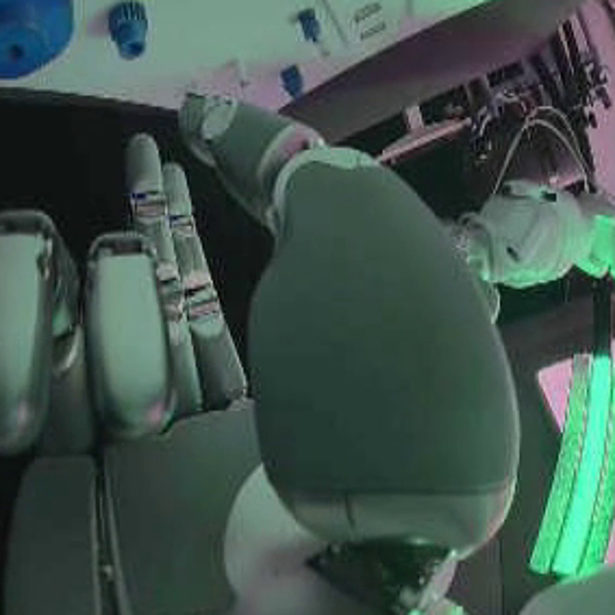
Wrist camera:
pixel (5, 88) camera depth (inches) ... 3.5
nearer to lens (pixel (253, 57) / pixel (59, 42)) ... pixel (59, 42)
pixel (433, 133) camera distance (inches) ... 55.7
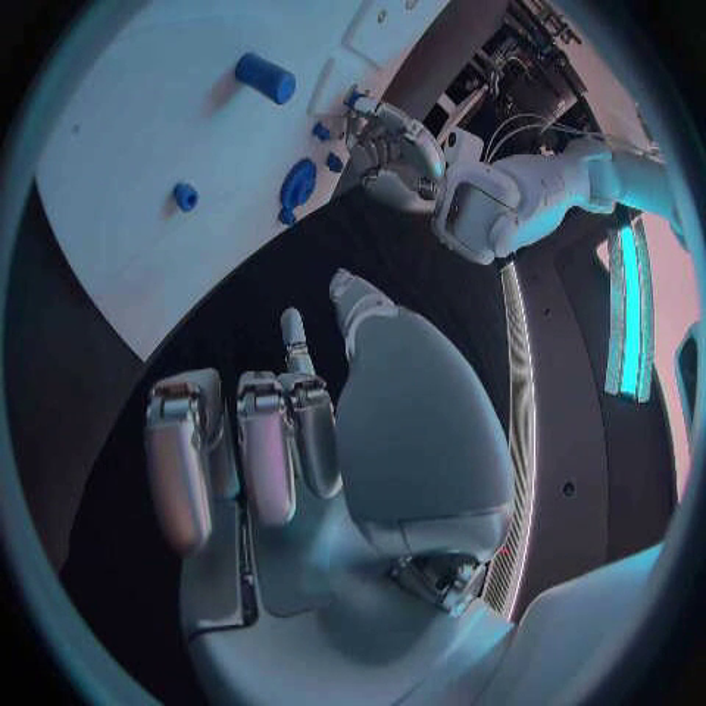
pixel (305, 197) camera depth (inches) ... 9.3
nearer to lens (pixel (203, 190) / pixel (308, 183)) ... pixel (203, 190)
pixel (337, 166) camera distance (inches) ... 9.7
